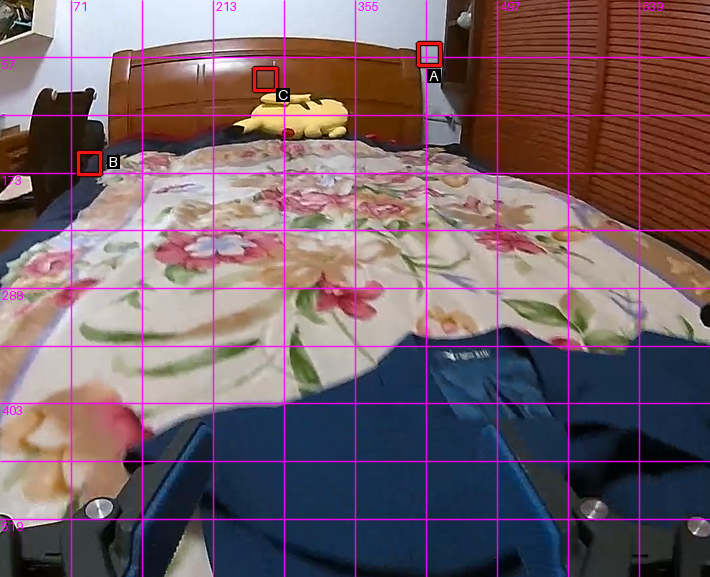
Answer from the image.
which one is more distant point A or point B Point A
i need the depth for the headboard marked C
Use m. 1.56 m
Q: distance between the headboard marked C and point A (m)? 0.83 m
